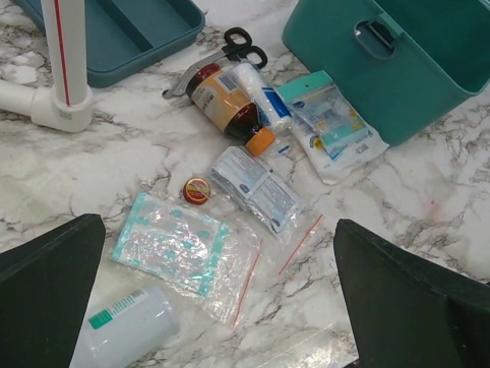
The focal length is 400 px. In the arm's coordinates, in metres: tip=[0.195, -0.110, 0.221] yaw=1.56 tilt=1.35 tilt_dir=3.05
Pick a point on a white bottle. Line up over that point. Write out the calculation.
White bottle: pixel (132, 326)
Going straight down, the gripper lands at: (152, 301)
Gap right in the picture ≈ -0.013 m
Gap up in the picture ≈ -0.018 m
Picture right, in the arm's axes = (cos(yaw), sin(yaw)) = (cos(1.56), sin(1.56)) = (0.011, 1.000)
Picture up, in the arm's axes = (-sin(yaw), cos(yaw)) = (-1.000, 0.011)
Move = gap right × picture right + gap up × picture up = -0.013 × (0.011, 1.000) + (-0.018) × (-1.000, 0.011) = (0.018, -0.013) m
Target = tip + move = (0.195, -0.110) + (0.018, -0.013) = (0.213, -0.123) m
Distance to move = √(0.018² + (-0.013)²) = 0.022 m
Lined up already (within 0.02 m)? 0.022 ≥ 0.02, so no
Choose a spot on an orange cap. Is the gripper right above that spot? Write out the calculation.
Orange cap: pixel (263, 138)
Going straight down, the gripper lands at: (152, 301)
Gap right in the picture ≈ 0.097 m
Gap up in the picture ≈ 0.163 m
Picture right, in the arm's axes = (cos(yaw), sin(yaw)) = (cos(1.56), sin(1.56)) = (0.011, 1.000)
Picture up, in the arm's axes = (-sin(yaw), cos(yaw)) = (-1.000, 0.011)
Move = gap right × picture right + gap up × picture up = 0.097 × (0.011, 1.000) + 0.163 × (-1.000, 0.011) = (-0.162, 0.099) m
Target = tip + move = (0.195, -0.110) + (-0.162, 0.099) = (0.033, -0.011) m
Distance to move = √((-0.162)² + 0.099²) = 0.190 m
Lined up (within 0.02 m)? 0.190 ≥ 0.02, so no
